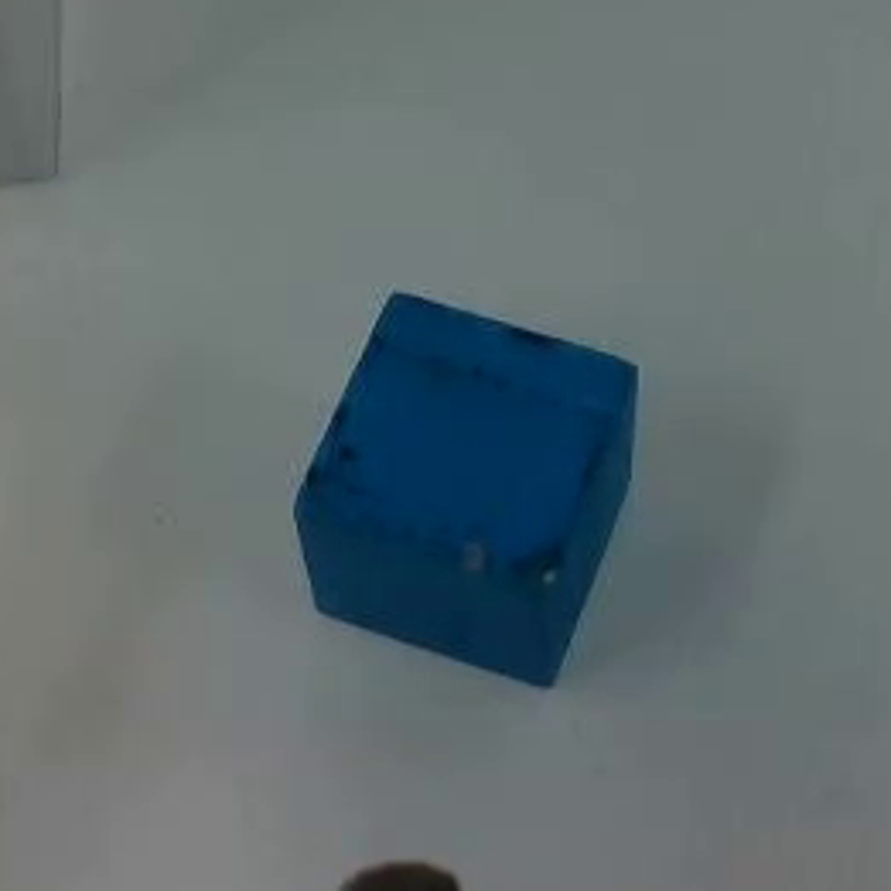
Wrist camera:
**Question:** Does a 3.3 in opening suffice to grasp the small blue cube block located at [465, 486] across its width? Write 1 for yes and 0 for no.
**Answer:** 1

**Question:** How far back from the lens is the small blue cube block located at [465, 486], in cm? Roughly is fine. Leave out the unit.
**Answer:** 37

